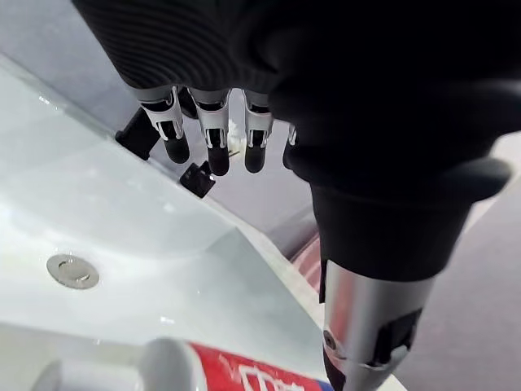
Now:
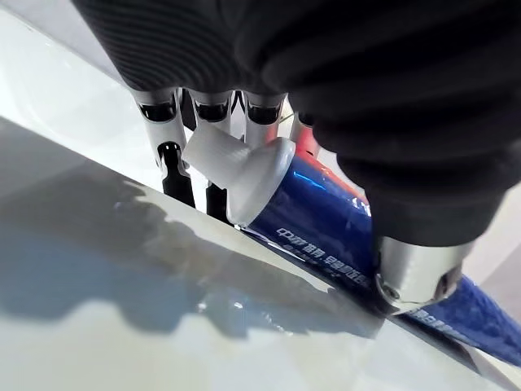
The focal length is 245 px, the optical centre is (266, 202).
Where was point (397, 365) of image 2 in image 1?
out of view
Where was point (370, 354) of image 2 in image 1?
out of view
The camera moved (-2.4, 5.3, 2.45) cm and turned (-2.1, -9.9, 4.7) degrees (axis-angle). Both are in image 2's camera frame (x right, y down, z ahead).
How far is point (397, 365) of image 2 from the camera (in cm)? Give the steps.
Match in image 1: out of view, so can't triangulate
Depth by eye: about 8.8 cm
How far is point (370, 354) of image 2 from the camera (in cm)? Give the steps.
Match in image 1: out of view, so can't triangulate
Depth by eye: about 8.0 cm
